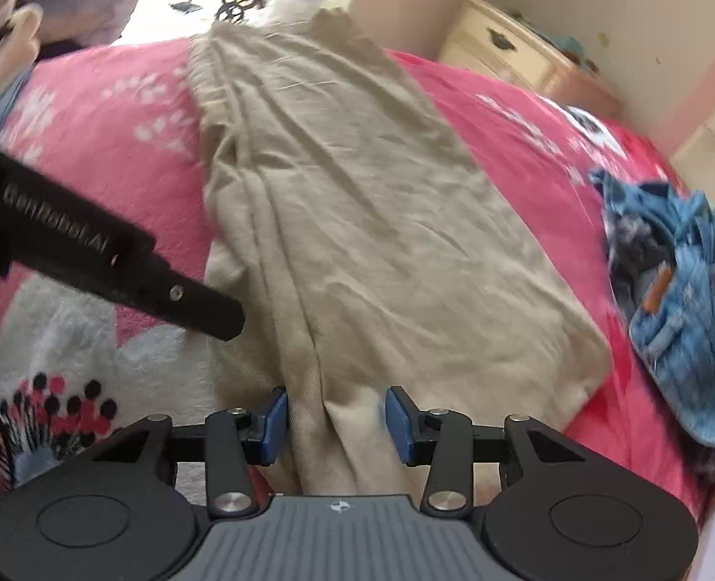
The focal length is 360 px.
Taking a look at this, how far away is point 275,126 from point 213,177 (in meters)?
0.060

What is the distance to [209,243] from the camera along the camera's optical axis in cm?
20.2

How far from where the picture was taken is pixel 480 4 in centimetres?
89.9

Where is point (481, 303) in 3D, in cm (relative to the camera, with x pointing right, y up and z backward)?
(7.9, -0.8, -22.3)

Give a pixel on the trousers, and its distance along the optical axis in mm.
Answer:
[358,226], 217 mm

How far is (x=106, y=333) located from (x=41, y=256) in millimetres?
109

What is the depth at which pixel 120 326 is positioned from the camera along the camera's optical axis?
0.535 ft

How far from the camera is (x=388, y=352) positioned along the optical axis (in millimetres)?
183

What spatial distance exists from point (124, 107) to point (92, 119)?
0.098 feet

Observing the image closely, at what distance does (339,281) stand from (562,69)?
3.248 feet

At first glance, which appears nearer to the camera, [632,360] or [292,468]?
[292,468]

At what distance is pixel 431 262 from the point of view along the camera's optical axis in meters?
0.227

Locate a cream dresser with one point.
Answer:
(516,54)

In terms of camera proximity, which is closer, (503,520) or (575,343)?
(503,520)

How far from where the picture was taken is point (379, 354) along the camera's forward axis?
180 millimetres

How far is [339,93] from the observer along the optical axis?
270mm

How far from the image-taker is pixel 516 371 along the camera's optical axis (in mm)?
203

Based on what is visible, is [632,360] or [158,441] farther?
[632,360]

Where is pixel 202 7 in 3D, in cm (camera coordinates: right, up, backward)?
(-74.4, 141.3, -127.7)
